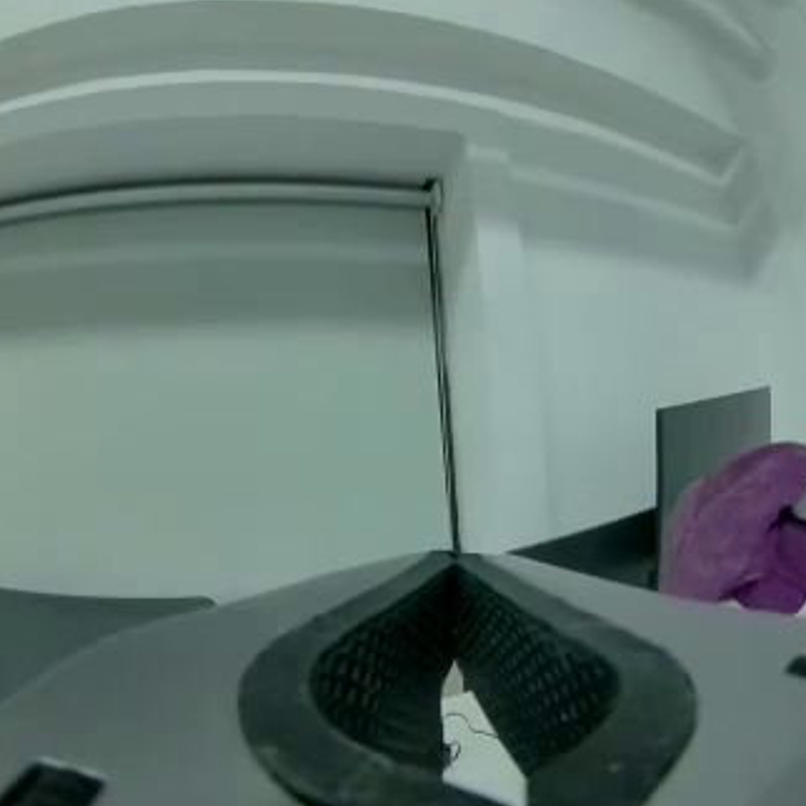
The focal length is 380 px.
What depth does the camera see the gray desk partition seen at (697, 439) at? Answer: ~51 cm
